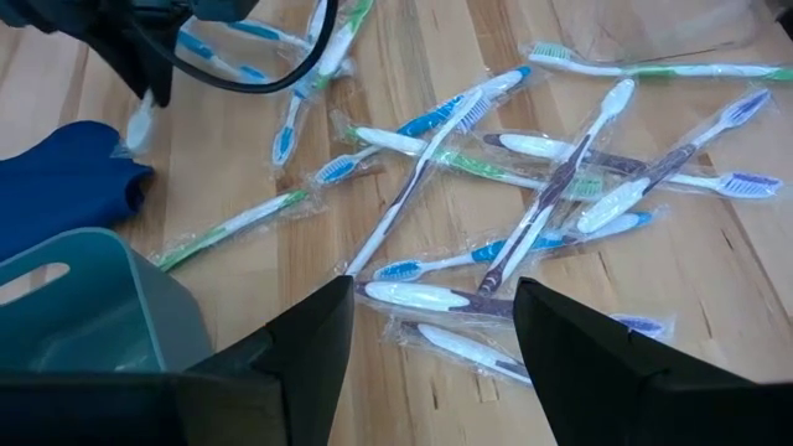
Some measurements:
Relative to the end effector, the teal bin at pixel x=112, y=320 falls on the left.
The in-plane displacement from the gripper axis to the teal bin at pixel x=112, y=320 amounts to 20.6 cm to the left and 10.2 cm down.
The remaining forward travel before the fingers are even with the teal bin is 13.6 cm.
